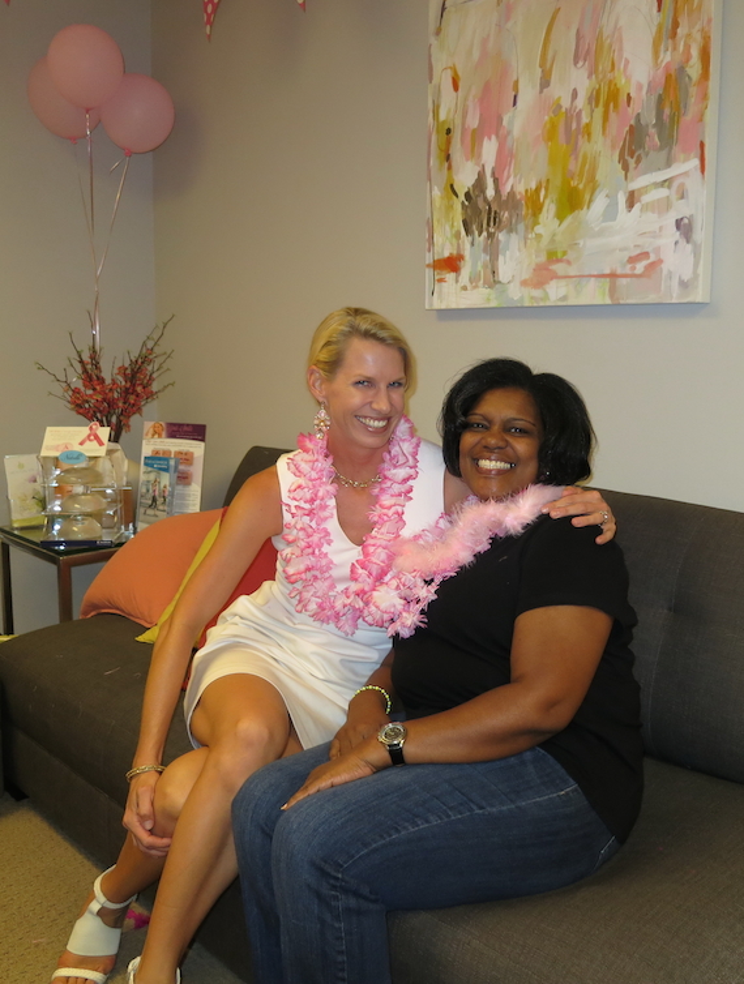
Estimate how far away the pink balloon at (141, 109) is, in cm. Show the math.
Edge pixels: (160, 84), (117, 146)
Real size ≈ 27.4 cm
Apparent size = √((160 - 117)² + (146 - 84)²) = 75 px
Focal length ≈ 880 px
Distance = focal length · real size / apparent size = 880 · 27.4 / 75 = 321.5 cm
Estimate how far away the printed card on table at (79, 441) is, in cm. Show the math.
Edge pixels: (43, 438), (109, 438)
Real size ≈ 21.9 cm
Apparent size = 109 - 43 = 66 px
Distance = focal length · real size / apparent size = 880 · 21.9 / 66 = 292.0 cm
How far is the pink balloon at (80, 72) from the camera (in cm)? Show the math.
Edge pixels: (85, 24), (85, 109)
Real size ≈ 28.8 cm
Apparent size = 109 - 24 = 85 px
Distance = focal length · real size / apparent size = 880 · 28.8 / 85 = 298.2 cm
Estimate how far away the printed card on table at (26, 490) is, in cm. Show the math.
Edge pixels: (21, 454), (28, 527)
Real size ≈ 26.0 cm
Apparent size = √((28 - 21)² + (527 - 454)²) = 73 px
Distance = focal length · real size / apparent size = 880 · 26.0 / 73 = 313.4 cm
